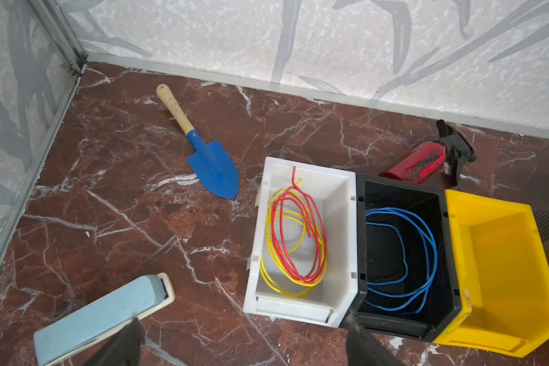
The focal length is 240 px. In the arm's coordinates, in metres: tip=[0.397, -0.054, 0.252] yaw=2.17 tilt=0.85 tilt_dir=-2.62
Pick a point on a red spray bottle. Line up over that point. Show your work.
Red spray bottle: pixel (419, 167)
Going straight down, the gripper lands at: (224, 314)
Offset right in the image ≈ 0.290 m
Offset up in the image ≈ 0.192 m
Image right, in the arm's axes = (cos(yaw), sin(yaw)) = (cos(2.17), sin(2.17)) = (-0.564, 0.826)
Image up, in the arm's axes = (-sin(yaw), cos(yaw)) = (-0.826, -0.564)
Move = offset right × image right + offset up × image up = 0.290 × (-0.564, 0.826) + 0.192 × (-0.826, -0.564) = (-0.322, 0.131) m
Goal = tip + move = (0.397, -0.054) + (-0.322, 0.131) = (0.075, 0.077) m
Distance to move = √((-0.322)² + 0.131²) = 0.348 m
Lined up already (within 0.02 m)? 0.348 ≥ 0.02, so no
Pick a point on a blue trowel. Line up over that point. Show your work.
Blue trowel: pixel (213, 167)
Going straight down, the gripper lands at: (224, 314)
Offset right in the image ≈ -0.023 m
Offset up in the image ≈ 0.201 m
Image right, in the arm's axes = (cos(yaw), sin(yaw)) = (cos(2.17), sin(2.17)) = (-0.564, 0.826)
Image up, in the arm's axes = (-sin(yaw), cos(yaw)) = (-0.826, -0.564)
Move = offset right × image right + offset up × image up = -0.023 × (-0.564, 0.826) + 0.201 × (-0.826, -0.564) = (-0.153, -0.132) m
Goal = tip + move = (0.397, -0.054) + (-0.153, -0.132) = (0.244, -0.186) m
Distance to move = √((-0.153)² + (-0.132)²) = 0.202 m
Lined up already (within 0.02 m)? 0.202 ≥ 0.02, so no
